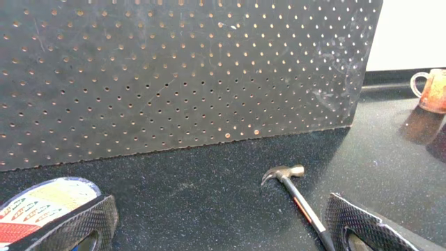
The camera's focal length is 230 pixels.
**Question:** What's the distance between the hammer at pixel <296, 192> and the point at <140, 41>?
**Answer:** 27.0 centimeters

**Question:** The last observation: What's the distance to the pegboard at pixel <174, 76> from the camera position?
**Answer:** 31.1 centimeters

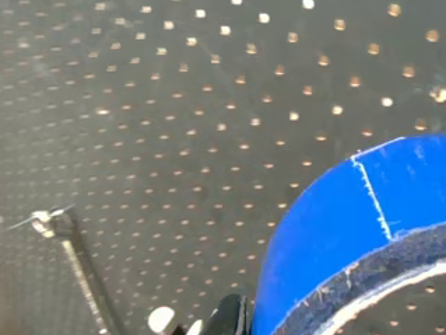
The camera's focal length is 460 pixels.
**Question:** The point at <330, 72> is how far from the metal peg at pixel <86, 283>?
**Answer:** 37.8 centimeters

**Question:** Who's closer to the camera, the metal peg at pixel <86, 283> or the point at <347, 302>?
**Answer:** the point at <347, 302>

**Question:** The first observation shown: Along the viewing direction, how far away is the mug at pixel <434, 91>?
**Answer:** 49.7 centimeters

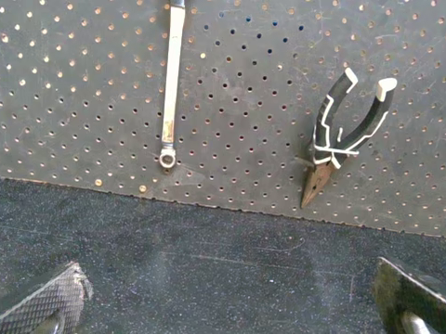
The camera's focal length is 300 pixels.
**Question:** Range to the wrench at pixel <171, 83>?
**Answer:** 30.2 centimeters

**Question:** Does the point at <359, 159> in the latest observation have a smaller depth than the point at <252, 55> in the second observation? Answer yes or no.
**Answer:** no

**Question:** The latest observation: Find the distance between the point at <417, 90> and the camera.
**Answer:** 30.8 centimeters

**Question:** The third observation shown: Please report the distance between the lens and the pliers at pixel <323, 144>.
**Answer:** 29.4 centimeters

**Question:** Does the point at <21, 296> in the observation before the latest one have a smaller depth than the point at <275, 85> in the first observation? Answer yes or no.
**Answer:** no

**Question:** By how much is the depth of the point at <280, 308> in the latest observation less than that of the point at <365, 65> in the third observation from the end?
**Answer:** 13.4 centimeters

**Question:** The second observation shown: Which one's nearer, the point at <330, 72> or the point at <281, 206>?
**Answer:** the point at <330, 72>

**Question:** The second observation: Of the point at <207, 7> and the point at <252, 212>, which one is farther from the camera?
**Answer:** the point at <252, 212>

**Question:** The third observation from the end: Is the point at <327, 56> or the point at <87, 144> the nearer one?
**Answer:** the point at <87, 144>

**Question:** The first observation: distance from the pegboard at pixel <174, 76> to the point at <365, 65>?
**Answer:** 32.6 centimeters

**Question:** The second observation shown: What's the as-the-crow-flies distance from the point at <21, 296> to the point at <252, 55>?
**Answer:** 52.0 centimeters

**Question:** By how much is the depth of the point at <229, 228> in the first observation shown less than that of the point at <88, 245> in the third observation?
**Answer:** 4.2 centimeters

